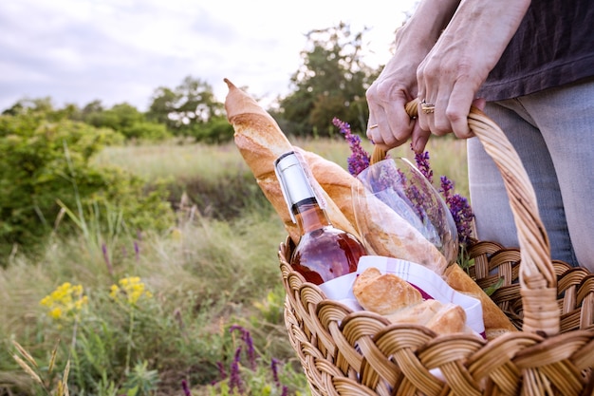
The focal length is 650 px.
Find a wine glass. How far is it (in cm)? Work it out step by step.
Position in the image: (402, 205)
Edge pixels: (357, 179), (457, 239)
Span in the image = √((457 − 357)² + (239 − 179)²) = 117 px
Physical span ≈ 13.0 cm
Depth = focal length × physical span ÷ span in the image = 650 × 13.0 ÷ 117 = 72.2 cm
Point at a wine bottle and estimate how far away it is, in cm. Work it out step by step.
Position in the image: (314, 226)
Edge pixels: (284, 154), (336, 277)
Span in the image = √((336 − 284)² + (277 − 154)²) = 134 px
Physical span ≈ 13.8 cm
Depth = focal length × physical span ÷ span in the image = 650 × 13.8 ÷ 134 = 66.9 cm
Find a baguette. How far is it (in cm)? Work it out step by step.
Position in the image: (338, 201)
Edge pixels: (227, 116), (514, 330)
Span in the image = √((514 − 227)² + (330 − 116)²) = 358 px
Physical span ≈ 43.3 cm
Depth = focal length × physical span ÷ span in the image = 650 × 43.3 ÷ 358 = 78.6 cm
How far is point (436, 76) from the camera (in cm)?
61.0
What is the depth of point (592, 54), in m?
0.653
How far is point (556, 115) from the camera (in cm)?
70.0
